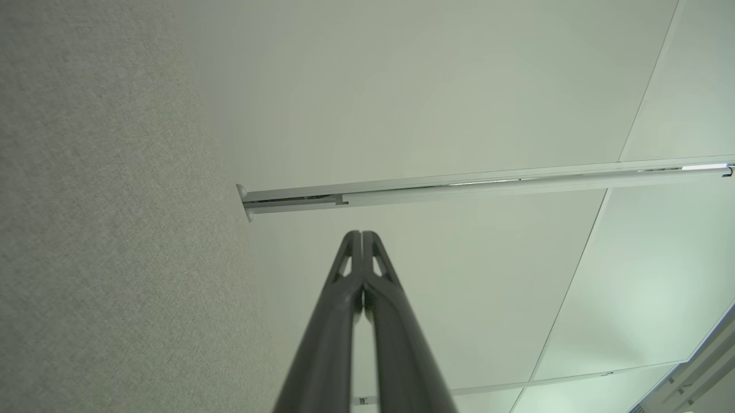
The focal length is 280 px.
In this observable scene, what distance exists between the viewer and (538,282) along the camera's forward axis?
0.979 meters

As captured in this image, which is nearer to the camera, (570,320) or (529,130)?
(529,130)

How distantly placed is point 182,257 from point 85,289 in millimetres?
91

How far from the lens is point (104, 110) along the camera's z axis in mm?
176

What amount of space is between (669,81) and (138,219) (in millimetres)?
1108

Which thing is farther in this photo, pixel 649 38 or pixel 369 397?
pixel 369 397

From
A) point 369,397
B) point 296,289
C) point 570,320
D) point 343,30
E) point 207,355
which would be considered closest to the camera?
point 207,355

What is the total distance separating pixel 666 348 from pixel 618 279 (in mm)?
700

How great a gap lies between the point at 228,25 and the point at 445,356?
1.278m

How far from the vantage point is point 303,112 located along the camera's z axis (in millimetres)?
650

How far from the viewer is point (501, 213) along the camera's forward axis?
0.827m

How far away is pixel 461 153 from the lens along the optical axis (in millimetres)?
731

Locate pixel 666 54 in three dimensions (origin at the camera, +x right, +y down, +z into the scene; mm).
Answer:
(735, -401, 643)

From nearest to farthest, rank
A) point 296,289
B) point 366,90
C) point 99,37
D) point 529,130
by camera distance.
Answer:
point 99,37
point 366,90
point 529,130
point 296,289

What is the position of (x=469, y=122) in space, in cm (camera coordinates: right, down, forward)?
(25.2, -23.6, 69.2)

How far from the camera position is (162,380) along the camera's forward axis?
0.195 meters

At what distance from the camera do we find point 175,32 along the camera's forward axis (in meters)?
0.280

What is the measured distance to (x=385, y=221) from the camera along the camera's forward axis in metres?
0.810

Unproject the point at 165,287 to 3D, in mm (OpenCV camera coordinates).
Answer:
(-155, 54, 212)

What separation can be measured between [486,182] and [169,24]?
2.437ft

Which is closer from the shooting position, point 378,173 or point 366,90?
point 366,90

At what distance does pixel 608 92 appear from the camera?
68.1 centimetres

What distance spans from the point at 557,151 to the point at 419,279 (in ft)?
1.790
